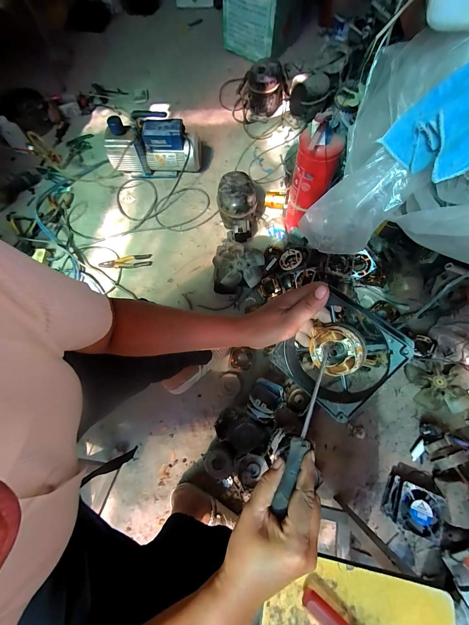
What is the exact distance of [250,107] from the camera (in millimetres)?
1246

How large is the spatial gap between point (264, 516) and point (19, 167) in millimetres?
1610

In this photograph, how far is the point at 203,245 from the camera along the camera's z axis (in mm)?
1040

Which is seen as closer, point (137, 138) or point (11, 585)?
point (11, 585)

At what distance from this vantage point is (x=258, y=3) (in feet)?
4.077

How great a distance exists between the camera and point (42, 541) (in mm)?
234

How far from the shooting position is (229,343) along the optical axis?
0.342 meters

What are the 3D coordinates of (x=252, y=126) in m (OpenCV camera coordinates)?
(0.090, -0.906, 1.270)

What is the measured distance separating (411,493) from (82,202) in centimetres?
155.1

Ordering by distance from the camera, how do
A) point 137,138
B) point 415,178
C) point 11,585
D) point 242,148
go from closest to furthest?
1. point 11,585
2. point 415,178
3. point 137,138
4. point 242,148

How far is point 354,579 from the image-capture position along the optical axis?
13.62 inches

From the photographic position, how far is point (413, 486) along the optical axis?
69.7 cm

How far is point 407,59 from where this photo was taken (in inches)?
16.73

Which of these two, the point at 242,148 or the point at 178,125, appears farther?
the point at 242,148

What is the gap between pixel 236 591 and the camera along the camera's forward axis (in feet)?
0.808

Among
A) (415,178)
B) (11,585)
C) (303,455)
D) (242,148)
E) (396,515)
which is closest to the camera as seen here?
(11,585)

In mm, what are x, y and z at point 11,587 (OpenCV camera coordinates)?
(-168, 207, 196)

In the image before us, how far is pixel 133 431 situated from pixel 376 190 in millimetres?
888

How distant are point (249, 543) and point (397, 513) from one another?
0.665 meters

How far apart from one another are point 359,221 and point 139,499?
90.8 centimetres

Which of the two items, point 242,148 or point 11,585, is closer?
point 11,585

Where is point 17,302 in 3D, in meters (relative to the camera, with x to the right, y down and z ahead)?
(-0.161, -0.007, 0.194)

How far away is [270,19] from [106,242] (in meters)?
1.356
